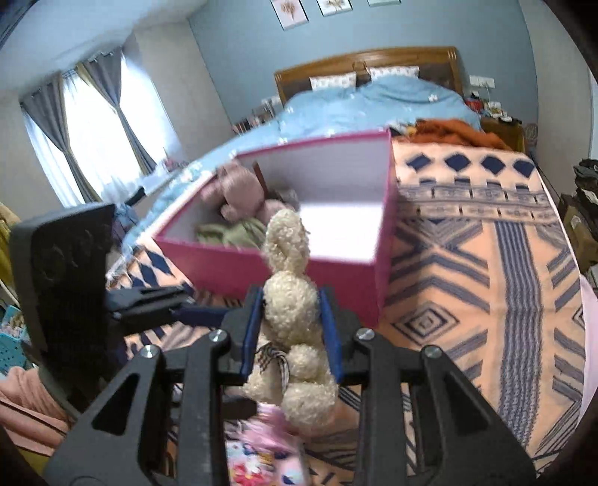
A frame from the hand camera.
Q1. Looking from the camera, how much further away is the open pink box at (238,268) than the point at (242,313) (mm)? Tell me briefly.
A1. Looks like 125 mm.

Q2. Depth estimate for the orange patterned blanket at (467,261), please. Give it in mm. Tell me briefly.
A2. Somewhere near 205 mm.

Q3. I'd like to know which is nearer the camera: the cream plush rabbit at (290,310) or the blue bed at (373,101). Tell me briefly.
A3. Closer: the cream plush rabbit

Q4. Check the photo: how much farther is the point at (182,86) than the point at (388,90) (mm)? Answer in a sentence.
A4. It's 775 mm deeper.

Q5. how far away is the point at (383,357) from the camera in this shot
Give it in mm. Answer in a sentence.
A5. The camera is 62 mm from the point at (383,357).

